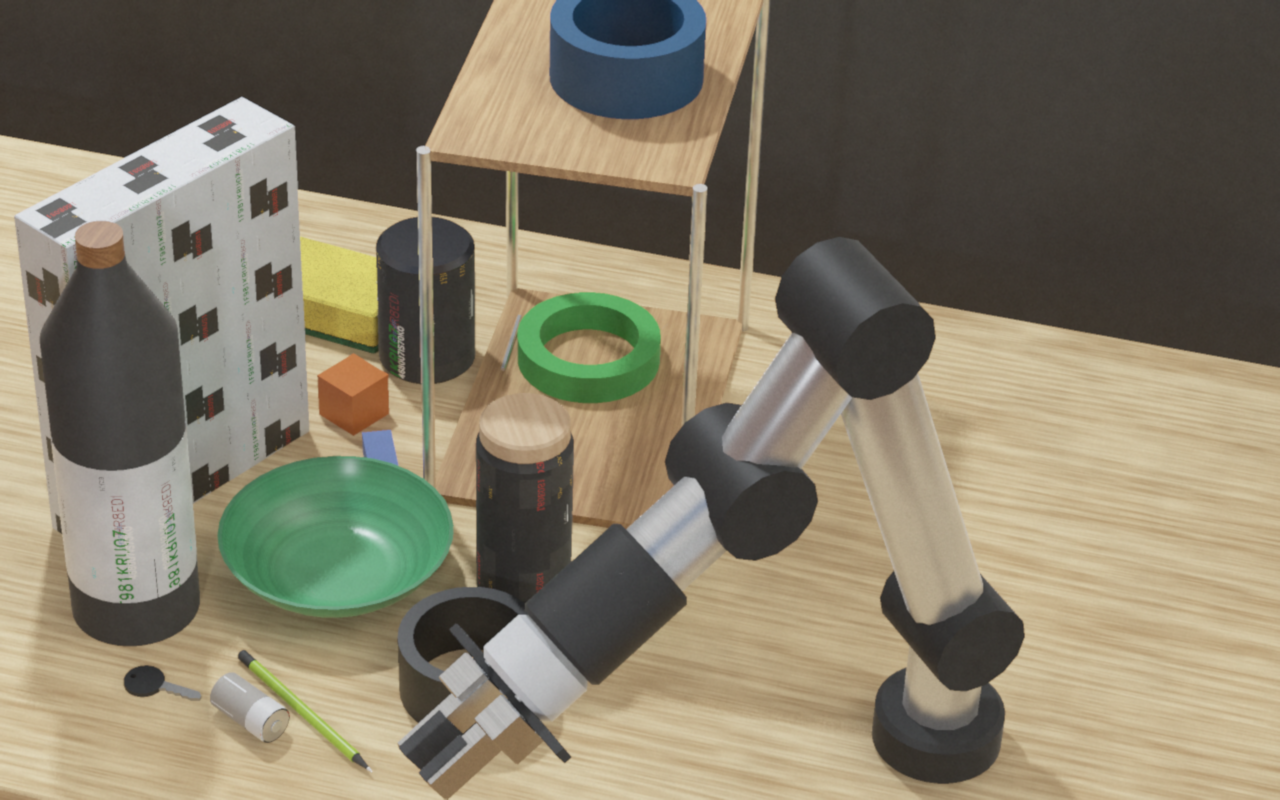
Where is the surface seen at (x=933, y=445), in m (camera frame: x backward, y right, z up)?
(-1.739, 0.174, -0.027)

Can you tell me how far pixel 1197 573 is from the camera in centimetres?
208.4

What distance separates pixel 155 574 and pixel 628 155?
0.42 meters

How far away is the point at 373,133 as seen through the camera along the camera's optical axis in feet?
8.37

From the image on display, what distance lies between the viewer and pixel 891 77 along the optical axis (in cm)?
237.9

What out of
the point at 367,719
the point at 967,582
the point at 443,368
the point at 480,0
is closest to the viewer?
the point at 967,582

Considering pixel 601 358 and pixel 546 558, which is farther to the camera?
pixel 601 358

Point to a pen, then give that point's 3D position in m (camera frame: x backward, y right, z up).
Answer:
(302, 709), at (-1.938, -0.223, -0.205)

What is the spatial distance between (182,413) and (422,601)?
0.20 meters

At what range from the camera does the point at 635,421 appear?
218.8 centimetres

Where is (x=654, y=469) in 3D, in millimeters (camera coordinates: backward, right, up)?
(-2144, 11, -51)

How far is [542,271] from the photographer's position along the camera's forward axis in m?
2.35

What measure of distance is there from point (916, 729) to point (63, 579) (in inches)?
23.81

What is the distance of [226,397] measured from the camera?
2.08m

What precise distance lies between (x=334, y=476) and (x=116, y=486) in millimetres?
228

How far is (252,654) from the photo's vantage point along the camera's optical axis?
1.99 m

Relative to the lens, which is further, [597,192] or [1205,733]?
[597,192]

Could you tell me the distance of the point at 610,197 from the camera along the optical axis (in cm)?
252.5
